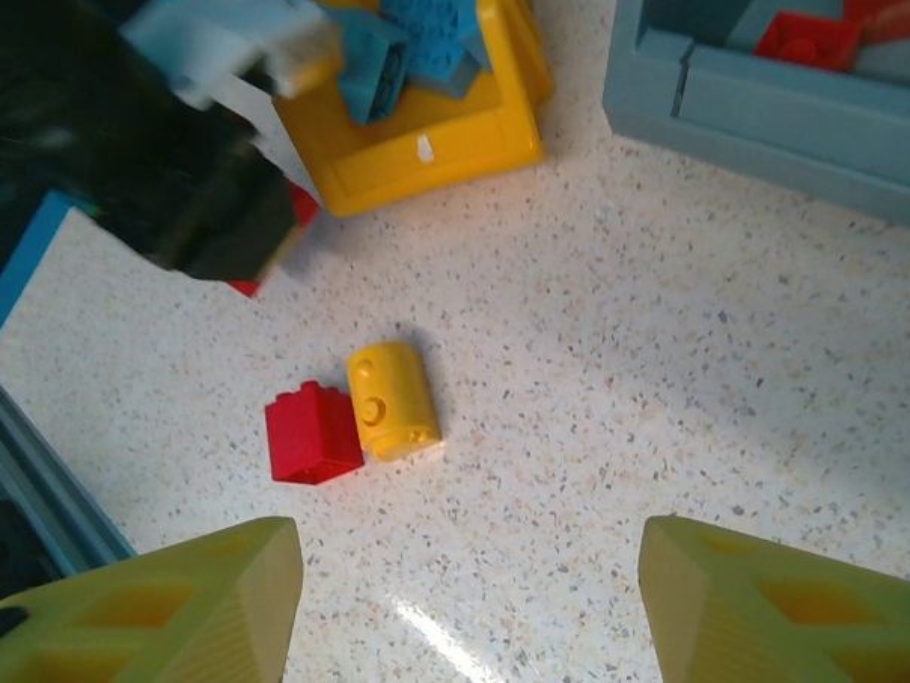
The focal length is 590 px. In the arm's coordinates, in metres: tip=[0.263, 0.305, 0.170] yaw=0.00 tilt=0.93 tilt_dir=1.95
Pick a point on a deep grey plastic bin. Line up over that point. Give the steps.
Deep grey plastic bin: at (844, 139)
Where the gripper would land: (651, 554)
Error right in the image ≈ 0.084 m
Error up in the image ≈ 0.119 m
Image right, in the arm's axes = (cos(yaw), sin(yaw)) = (cos(0.00), sin(0.00)) = (1.000, 0.000)
Image up, in the arm's axes = (-sin(yaw), cos(yaw)) = (0.000, 1.000)
Move = error right × image right + error up × image up = 0.084 × (1.000, 0.000) + 0.119 × (0.000, 1.000) = (0.084, 0.119) m
New position = tip + move = (0.263, 0.305) + (0.084, 0.119) = (0.347, 0.424) m
Distance to move = √(0.084² + 0.119²) = 0.146 m
Lined up before moving (within 0.02 m)? 0.146 ≥ 0.02, so no
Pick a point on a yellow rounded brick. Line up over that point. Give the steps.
Yellow rounded brick: at (395, 418)
Where the gripper would land: (651, 554)
Error right in the image ≈ -0.098 m
Error up in the image ≈ 0.058 m
Image right, in the arm's axes = (cos(yaw), sin(yaw)) = (cos(0.00), sin(0.00)) = (1.000, 0.000)
Image up, in the arm's axes = (-sin(yaw), cos(yaw)) = (0.000, 1.000)
Move = error right × image right + error up × image up = -0.098 × (1.000, 0.000) + 0.058 × (0.000, 1.000) = (-0.098, 0.058) m
New position = tip + move = (0.263, 0.305) + (-0.098, 0.058) = (0.165, 0.363) m
Distance to move = √((-0.098)² + 0.058²) = 0.114 m
Lined up before moving (within 0.02 m)? 0.114 ≥ 0.02, so no
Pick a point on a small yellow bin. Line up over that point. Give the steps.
Small yellow bin: at (439, 140)
Where the gripper would land: (651, 554)
Error right in the image ≈ -0.066 m
Error up in the image ≈ 0.183 m
Image right, in the arm's axes = (cos(yaw), sin(yaw)) = (cos(0.00), sin(0.00)) = (1.000, 0.000)
Image up, in the arm's axes = (-sin(yaw), cos(yaw)) = (0.000, 1.000)
Move = error right × image right + error up × image up = -0.066 × (1.000, 0.000) + 0.183 × (0.000, 1.000) = (-0.066, 0.183) m
New position = tip + move = (0.263, 0.305) + (-0.066, 0.183) = (0.197, 0.488) m
Distance to move = √((-0.066)² + 0.183²) = 0.195 m
Lined up before moving (within 0.02 m)? 0.195 ≥ 0.02, so no
